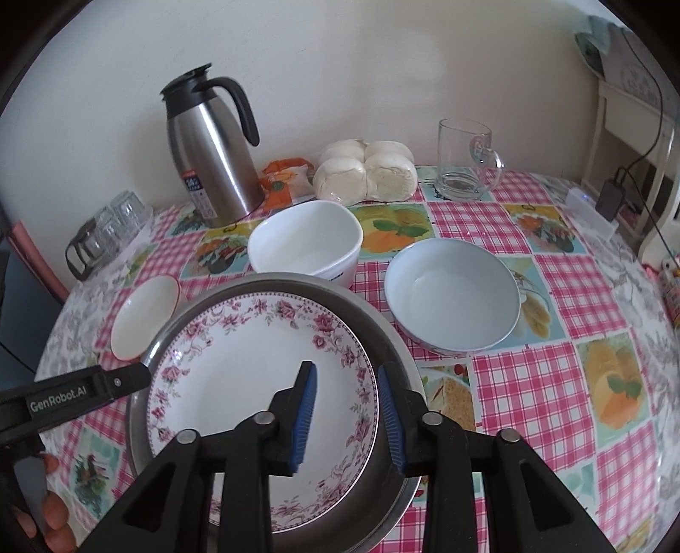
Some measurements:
nearest pick (the point at <293, 100>, the point at <510, 300>)	the point at <510, 300>
the point at <466, 376> depth	194 mm
larger camera distance the point at <144, 453> or the point at <405, 113>	the point at <405, 113>
viewer distance to the point at <463, 352>	159 mm
sensor-to-point at <356, 184> distance	350 mm
